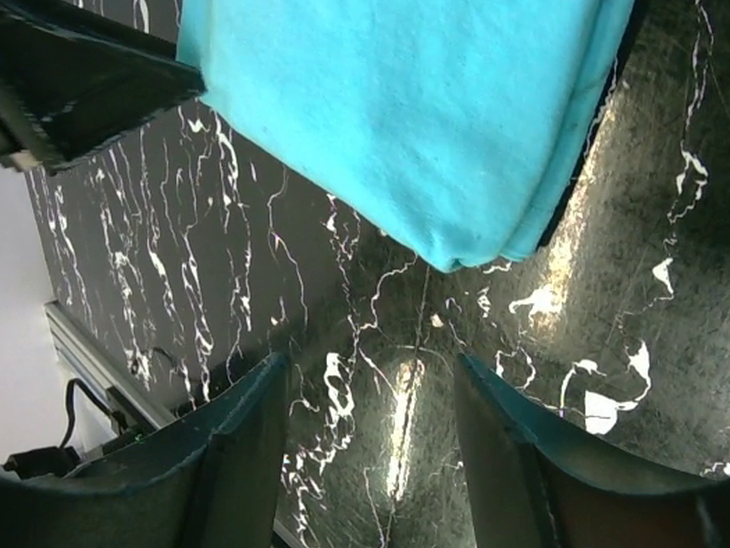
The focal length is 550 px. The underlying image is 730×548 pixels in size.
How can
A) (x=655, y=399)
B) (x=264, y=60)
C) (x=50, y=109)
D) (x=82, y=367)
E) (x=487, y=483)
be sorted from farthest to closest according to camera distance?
1. (x=82, y=367)
2. (x=50, y=109)
3. (x=264, y=60)
4. (x=655, y=399)
5. (x=487, y=483)

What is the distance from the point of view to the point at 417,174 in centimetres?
19.4

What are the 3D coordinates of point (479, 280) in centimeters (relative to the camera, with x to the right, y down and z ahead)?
(4.8, 0.3, 22.8)

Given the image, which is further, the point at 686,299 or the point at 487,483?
the point at 686,299

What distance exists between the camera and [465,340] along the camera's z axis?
24.2cm

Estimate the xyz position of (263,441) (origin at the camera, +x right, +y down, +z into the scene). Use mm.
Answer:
(-21, 35, 113)

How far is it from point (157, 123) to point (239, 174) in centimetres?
9.7

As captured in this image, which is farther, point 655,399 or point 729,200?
point 655,399

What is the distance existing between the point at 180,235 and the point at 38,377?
564mm

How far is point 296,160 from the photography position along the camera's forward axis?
0.750 feet

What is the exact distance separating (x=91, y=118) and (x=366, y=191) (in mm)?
145

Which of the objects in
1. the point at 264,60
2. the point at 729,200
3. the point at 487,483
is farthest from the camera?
the point at 264,60

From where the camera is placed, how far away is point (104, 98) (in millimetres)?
258

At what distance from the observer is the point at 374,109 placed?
19.5cm

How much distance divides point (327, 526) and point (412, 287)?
226 mm

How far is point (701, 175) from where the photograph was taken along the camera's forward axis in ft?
0.521

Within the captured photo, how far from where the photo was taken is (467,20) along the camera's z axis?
0.172 meters

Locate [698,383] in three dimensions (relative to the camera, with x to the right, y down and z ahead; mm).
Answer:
(111, 36, 176)

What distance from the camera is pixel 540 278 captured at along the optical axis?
0.679ft

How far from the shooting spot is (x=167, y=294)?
0.460m

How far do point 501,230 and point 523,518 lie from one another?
12.4cm

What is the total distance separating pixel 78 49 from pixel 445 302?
0.197m
